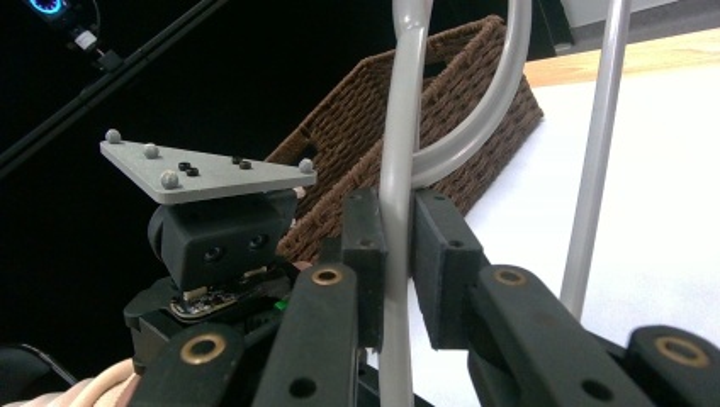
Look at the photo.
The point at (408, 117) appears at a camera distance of 10.0 cm.
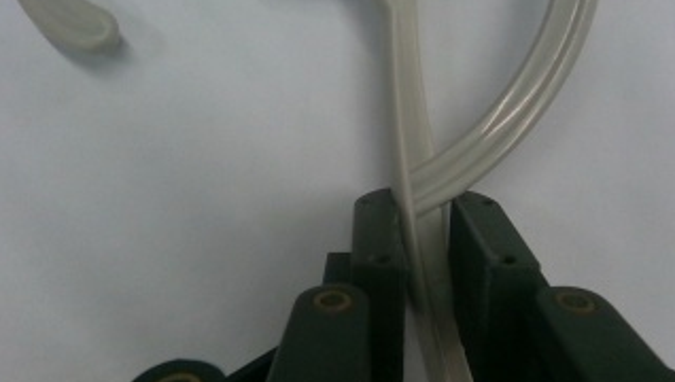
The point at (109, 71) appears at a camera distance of 11.9 cm.
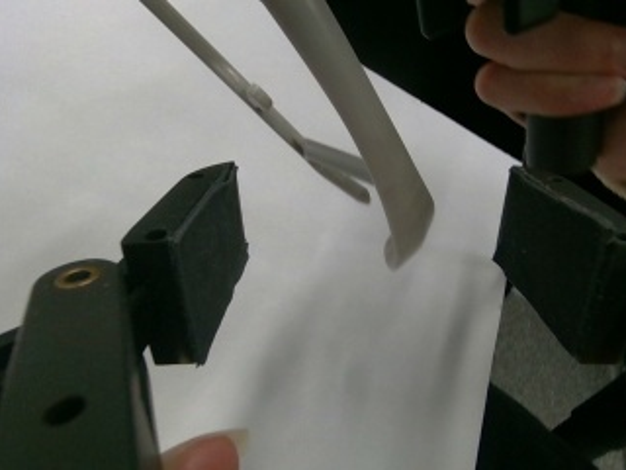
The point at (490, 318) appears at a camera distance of 28.1 cm.
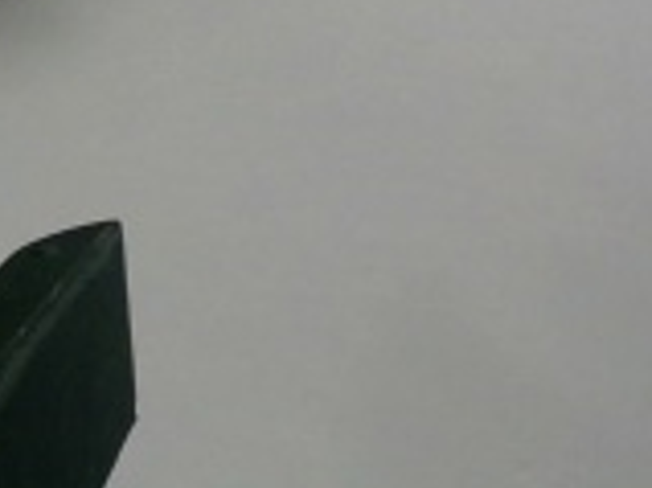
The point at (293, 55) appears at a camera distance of 31.7 cm.
